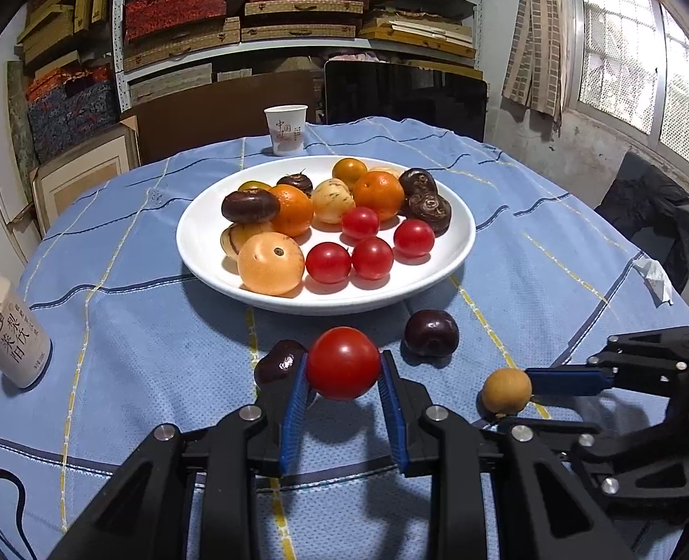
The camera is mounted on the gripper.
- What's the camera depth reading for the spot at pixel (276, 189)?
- 0.221 m
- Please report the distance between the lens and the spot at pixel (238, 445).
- 0.062 m
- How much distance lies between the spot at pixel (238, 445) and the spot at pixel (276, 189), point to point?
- 0.199 m
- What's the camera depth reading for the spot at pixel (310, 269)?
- 0.184 m
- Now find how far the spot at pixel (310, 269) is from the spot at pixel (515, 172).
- 0.433 m
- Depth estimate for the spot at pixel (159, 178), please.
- 0.404 m
